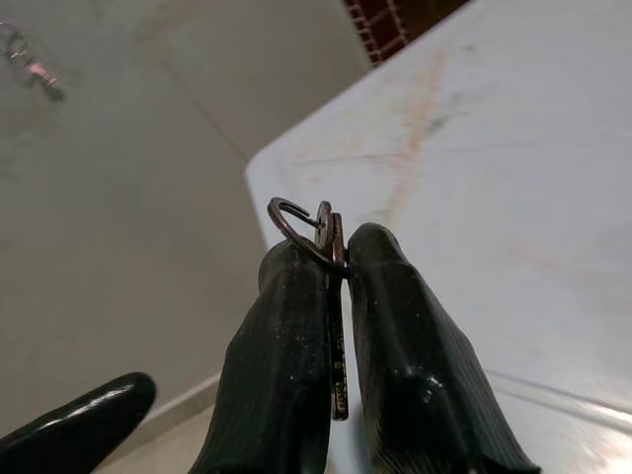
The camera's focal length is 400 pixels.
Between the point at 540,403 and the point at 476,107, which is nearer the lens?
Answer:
the point at 540,403
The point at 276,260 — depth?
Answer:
79mm
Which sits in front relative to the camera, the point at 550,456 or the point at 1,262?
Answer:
the point at 550,456
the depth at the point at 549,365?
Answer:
121mm
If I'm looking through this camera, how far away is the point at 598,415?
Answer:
107mm
